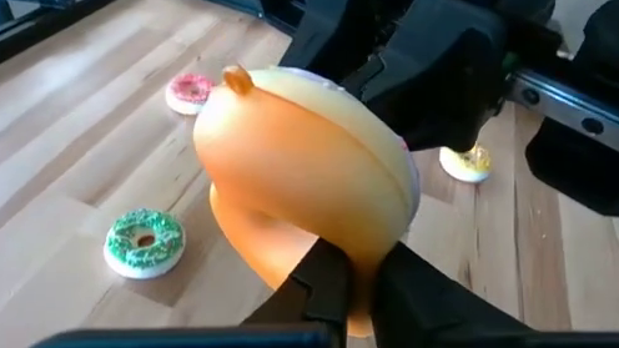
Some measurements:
How far off is the green donut at pixel (146, 241) from whoever took this picture in metres? Round it. Digits only. 0.28
Depth reading at pixel (521, 227) in metres? Round it. Digits only. 0.35
I want to know how far pixel (323, 339) is from the camera. Give it in metres. Round it. Digits only. 0.03
